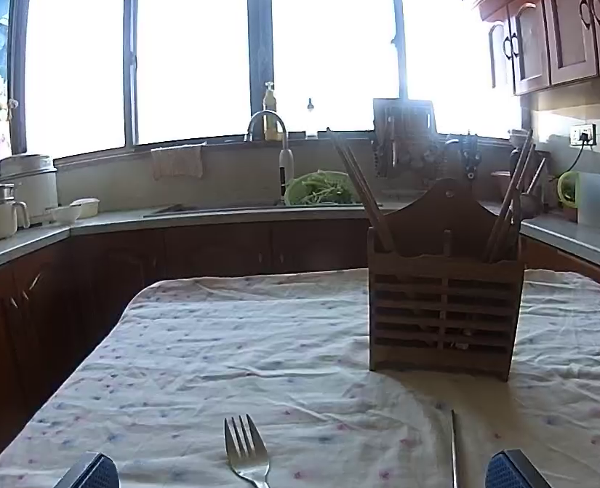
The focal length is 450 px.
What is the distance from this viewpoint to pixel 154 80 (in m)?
2.094

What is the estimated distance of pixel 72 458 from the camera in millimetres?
279

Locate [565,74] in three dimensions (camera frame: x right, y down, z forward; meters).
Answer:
(0.881, -0.615, 1.256)

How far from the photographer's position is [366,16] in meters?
2.024

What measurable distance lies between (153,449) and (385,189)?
5.333 ft

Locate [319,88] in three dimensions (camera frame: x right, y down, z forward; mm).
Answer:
(93, -752, 2071)

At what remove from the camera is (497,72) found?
1809mm

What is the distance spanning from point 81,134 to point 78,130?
0.028 metres

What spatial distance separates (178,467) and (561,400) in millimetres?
334

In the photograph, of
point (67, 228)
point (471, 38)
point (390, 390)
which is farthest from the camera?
point (471, 38)

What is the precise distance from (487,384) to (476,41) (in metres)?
2.074

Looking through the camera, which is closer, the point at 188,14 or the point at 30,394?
the point at 30,394

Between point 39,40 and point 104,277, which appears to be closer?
point 104,277

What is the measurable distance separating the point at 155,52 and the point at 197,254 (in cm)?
126.6

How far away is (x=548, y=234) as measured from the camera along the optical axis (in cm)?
99.8

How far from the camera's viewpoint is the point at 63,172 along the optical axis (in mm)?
1977

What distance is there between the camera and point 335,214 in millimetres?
1419

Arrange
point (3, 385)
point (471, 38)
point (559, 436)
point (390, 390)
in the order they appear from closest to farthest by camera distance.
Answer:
1. point (559, 436)
2. point (390, 390)
3. point (3, 385)
4. point (471, 38)

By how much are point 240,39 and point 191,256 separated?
1222 millimetres

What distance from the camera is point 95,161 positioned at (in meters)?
1.961

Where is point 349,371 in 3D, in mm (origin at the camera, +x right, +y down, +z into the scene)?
(49, 123, 424)

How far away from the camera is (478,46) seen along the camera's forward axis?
6.363 ft
